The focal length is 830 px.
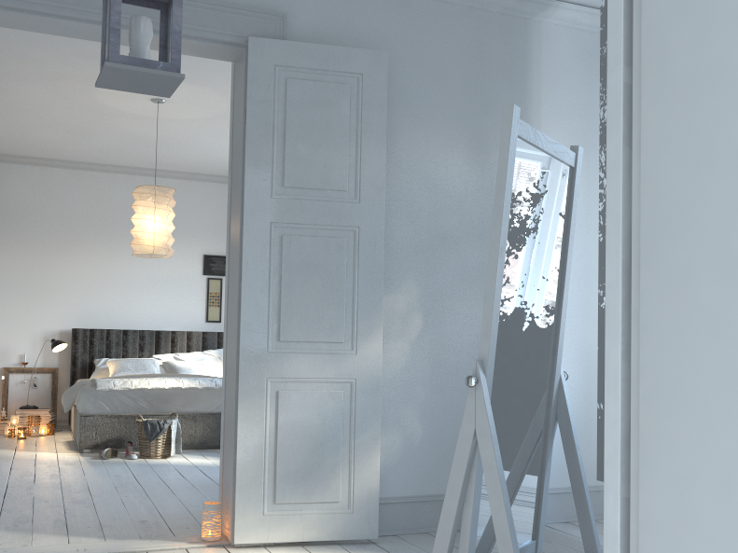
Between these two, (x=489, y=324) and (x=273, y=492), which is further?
(x=273, y=492)

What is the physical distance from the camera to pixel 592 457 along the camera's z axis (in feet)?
14.8

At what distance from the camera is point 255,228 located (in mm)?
3825

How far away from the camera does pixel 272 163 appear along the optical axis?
387cm

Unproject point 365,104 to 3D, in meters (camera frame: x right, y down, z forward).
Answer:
(-0.02, -0.82, 3.99)

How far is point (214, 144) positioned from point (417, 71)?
4.09 meters

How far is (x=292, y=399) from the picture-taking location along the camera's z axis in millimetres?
3801

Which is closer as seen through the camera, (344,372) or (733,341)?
(733,341)

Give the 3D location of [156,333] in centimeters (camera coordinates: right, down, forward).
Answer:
(-230, 62, 900)

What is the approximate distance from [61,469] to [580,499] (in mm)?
4676

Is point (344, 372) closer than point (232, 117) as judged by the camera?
Yes

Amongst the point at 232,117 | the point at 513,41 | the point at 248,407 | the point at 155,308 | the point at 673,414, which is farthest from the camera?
the point at 155,308

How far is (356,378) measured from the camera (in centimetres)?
387

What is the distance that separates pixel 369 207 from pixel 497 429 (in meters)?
2.09

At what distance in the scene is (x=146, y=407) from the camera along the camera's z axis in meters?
6.94

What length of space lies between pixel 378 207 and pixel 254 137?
0.66 metres

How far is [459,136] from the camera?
4344 mm

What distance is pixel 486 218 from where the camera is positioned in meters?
4.37

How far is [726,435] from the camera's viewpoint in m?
1.07

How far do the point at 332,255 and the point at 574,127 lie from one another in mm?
1668

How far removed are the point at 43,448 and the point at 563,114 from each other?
16.9 ft

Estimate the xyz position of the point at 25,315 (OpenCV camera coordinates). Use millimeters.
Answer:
(-3574, 411, 8691)

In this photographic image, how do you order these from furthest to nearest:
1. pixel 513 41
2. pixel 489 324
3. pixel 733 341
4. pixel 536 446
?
pixel 513 41 > pixel 536 446 > pixel 489 324 > pixel 733 341
